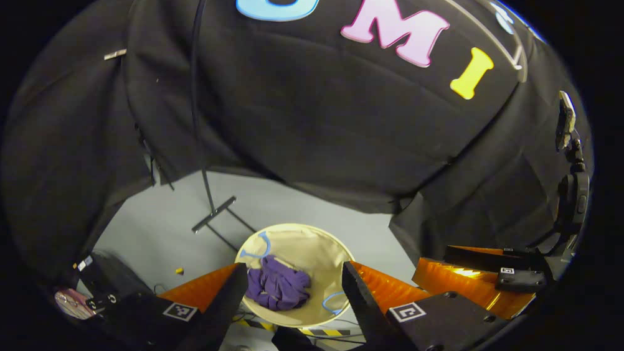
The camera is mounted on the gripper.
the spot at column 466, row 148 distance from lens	779 mm.
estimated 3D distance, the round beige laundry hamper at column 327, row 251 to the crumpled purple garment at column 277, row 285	238 mm.
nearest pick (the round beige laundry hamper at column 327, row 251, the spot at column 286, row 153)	The round beige laundry hamper at column 327, row 251.
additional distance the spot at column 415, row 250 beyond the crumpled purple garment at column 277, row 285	464 mm.
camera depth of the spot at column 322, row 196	1192 mm.
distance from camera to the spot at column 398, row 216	1176 mm.
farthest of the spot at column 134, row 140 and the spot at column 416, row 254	The spot at column 416, row 254.
